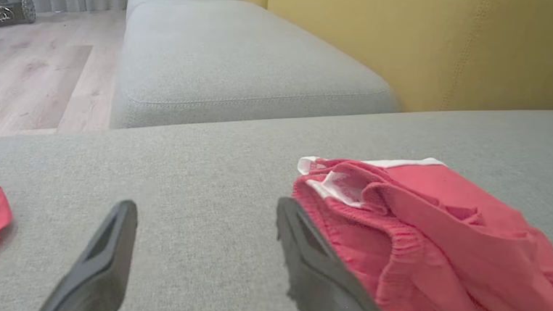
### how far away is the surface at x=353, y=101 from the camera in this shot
71.6 centimeters

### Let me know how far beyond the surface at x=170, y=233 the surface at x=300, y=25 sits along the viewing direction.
101.4 centimeters

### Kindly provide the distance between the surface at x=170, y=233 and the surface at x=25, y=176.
17.6 centimeters

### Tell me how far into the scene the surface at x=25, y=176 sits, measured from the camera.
30.7 centimeters

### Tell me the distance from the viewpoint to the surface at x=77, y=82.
154.7 centimeters

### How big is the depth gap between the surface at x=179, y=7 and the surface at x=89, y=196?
93.4 centimeters

